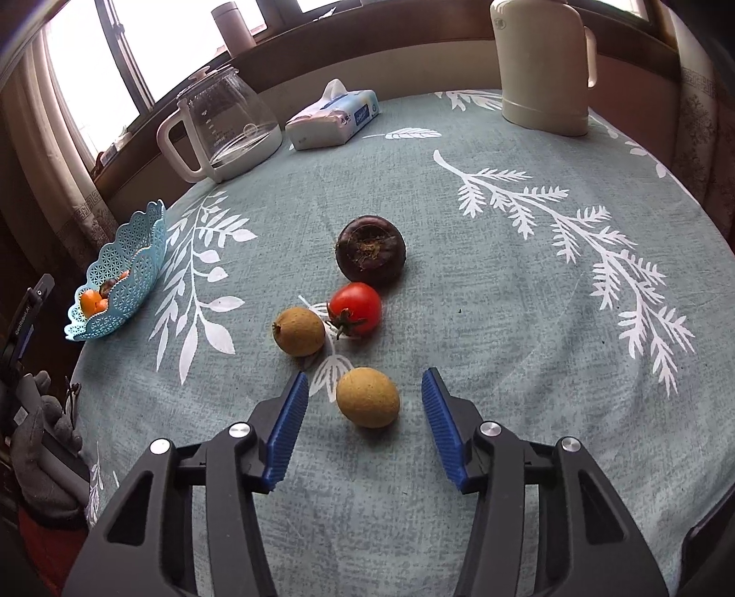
**Question:** Which of the yellow-brown fruit at pixel (368, 401) or the dark round fruit at pixel (371, 247) could a straight wire from the camera reach using the shorter length?
**Answer:** the yellow-brown fruit

**Question:** Is the claim 'the yellow-brown fruit at pixel (368, 401) is nearer the camera than the dark round fruit at pixel (371, 247)' false?
**Answer:** no

